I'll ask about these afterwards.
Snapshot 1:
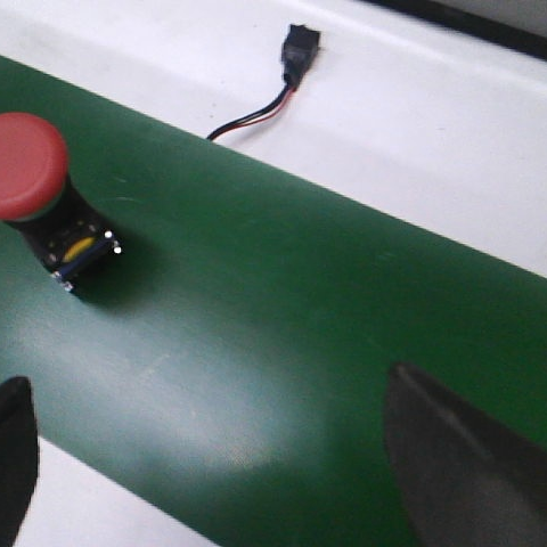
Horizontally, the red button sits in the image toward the left.
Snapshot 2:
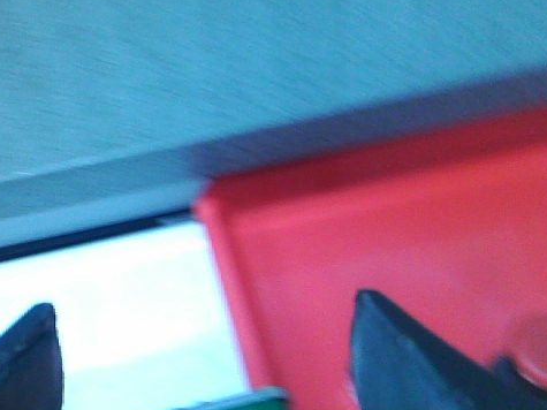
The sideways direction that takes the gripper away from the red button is left.
